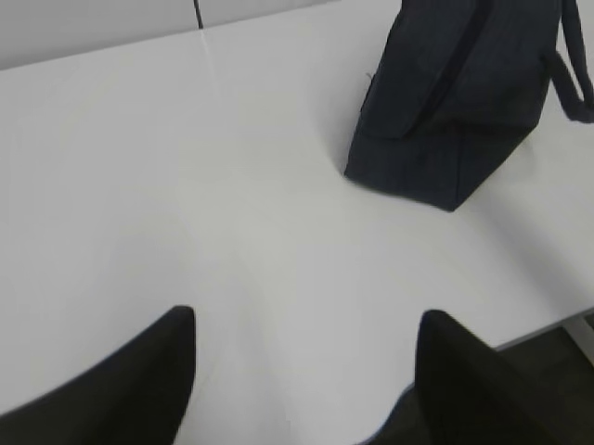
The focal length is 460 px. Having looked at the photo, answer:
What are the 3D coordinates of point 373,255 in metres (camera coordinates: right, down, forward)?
(0.058, 0.037, 0.346)

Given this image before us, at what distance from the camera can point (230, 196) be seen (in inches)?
15.26

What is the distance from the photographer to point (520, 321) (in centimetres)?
31.1

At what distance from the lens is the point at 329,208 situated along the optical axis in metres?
0.376

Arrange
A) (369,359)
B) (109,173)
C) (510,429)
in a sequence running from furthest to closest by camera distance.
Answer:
(109,173)
(369,359)
(510,429)

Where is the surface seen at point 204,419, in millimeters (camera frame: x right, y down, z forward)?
(-56, 129, 279)

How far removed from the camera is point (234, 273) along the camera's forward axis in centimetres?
34.1

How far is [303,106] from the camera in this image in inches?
18.02

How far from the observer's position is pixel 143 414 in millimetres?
85

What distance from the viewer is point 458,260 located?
0.341 metres

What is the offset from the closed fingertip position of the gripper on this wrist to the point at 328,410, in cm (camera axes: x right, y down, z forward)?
(1.6, 8.8, 15.9)

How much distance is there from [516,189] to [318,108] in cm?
19.5

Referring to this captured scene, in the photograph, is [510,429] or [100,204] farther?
[100,204]

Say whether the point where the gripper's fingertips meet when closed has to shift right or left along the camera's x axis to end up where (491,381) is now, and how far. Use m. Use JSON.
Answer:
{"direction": "right", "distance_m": 0.032}

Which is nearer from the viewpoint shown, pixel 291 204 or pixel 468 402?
pixel 468 402

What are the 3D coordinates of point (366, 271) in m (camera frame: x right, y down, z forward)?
(0.051, 0.047, 0.337)

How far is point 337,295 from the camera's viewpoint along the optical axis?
326mm

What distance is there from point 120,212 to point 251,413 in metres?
0.198

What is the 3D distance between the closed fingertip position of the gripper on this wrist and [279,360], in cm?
19.0

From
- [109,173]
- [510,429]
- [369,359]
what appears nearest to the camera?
[510,429]

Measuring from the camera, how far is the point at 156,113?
45.9cm

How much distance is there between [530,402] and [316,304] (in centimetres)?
25.0

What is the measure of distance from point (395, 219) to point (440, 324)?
26.4 cm

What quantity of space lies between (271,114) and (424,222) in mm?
186

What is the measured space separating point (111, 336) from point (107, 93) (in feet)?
0.912

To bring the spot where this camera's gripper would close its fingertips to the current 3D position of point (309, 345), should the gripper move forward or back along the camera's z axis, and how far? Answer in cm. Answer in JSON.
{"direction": "forward", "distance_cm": 18.3}
